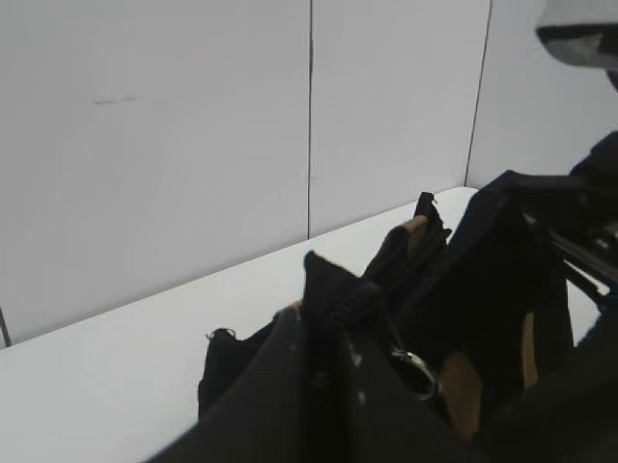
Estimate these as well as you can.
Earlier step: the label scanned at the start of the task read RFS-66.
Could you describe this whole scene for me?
A pale, mostly bare surface runs in front of a light grey wall made of panels with dark seams. In the foreground, dark black shapes with some brown patches fill the lower right, and a small shiny bit shows among them. The view looks dim and slightly blurry.

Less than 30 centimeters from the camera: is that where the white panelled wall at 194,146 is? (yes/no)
no

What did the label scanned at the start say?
It read RFS-66.

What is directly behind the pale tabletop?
A plain, light grey panelled wall stands behind the tabletop.

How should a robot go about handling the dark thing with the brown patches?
Approach it slowly and grip it gently, since its shape and material are hard to make out.

